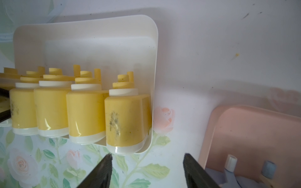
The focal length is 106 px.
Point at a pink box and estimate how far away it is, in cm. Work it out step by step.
Position in the image: (252, 130)
Edges: (248, 178), (265, 109)
Apparent span = sqrt((265 - 248)^2 + (178 - 109)^2) = 71 px
Real span: about 10.4 cm
Depth = focal length * real span / apparent span = 106 * 10.4 / 71 = 15.5 cm
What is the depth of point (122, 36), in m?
0.190
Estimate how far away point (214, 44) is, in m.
0.162
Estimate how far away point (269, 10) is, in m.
0.144
